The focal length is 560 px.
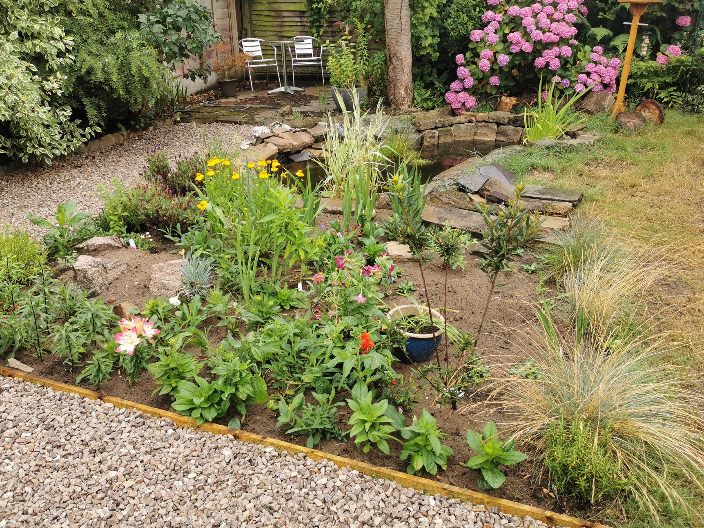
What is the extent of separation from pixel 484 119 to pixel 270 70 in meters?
5.05

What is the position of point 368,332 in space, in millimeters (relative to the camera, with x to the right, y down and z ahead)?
(70, 290, 2353)

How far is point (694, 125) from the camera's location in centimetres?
621

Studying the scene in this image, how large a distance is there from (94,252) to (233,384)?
176 centimetres

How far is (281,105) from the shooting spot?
321 inches

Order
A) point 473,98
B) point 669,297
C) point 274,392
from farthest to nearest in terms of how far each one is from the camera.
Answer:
point 473,98 > point 669,297 > point 274,392

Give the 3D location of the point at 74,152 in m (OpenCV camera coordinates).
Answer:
(-2.88, -1.16, 5.73)

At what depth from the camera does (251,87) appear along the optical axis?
9591mm

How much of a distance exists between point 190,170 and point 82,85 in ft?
6.61

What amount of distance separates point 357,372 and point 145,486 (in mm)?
867

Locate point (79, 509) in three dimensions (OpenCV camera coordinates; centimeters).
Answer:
(-91, 82, 185)

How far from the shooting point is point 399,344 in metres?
2.40

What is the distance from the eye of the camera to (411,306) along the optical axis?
8.80ft

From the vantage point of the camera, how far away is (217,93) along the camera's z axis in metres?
9.24

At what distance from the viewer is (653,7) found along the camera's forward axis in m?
7.54

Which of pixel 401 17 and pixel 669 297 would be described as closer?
pixel 669 297

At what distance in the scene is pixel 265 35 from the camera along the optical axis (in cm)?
1048

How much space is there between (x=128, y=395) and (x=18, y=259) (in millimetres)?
1300

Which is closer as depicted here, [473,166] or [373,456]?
[373,456]

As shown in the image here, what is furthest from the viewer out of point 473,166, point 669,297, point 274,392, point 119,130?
point 119,130

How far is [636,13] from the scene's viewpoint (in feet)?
20.2

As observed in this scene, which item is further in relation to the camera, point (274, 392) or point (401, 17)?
point (401, 17)

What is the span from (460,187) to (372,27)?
4544 millimetres
